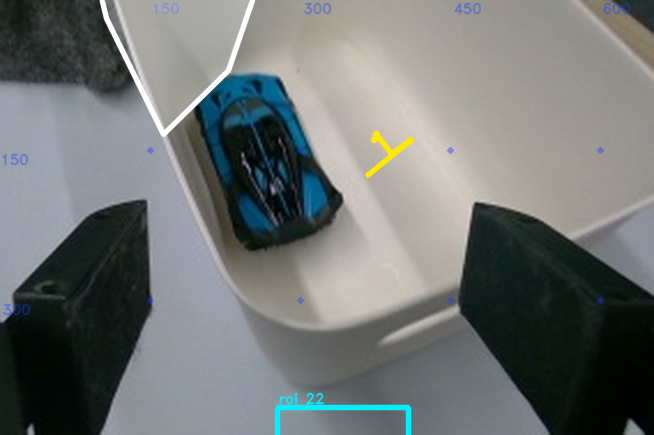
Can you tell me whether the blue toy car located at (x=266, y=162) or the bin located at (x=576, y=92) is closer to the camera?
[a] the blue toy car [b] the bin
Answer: b
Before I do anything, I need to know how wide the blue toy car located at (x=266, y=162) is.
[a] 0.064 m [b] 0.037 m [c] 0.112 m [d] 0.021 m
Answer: a
